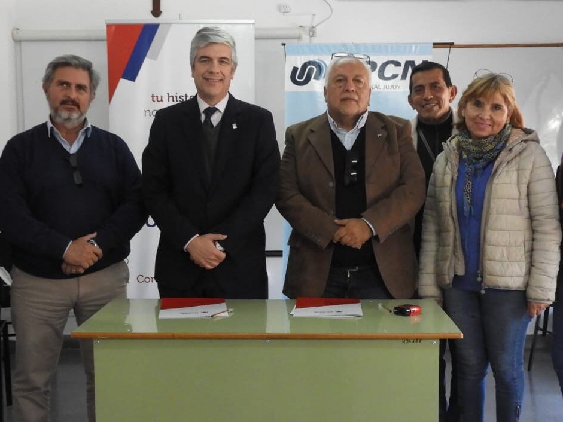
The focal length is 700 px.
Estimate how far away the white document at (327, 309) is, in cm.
248.4
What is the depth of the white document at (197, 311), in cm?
248.8
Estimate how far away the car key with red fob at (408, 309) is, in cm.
244.1
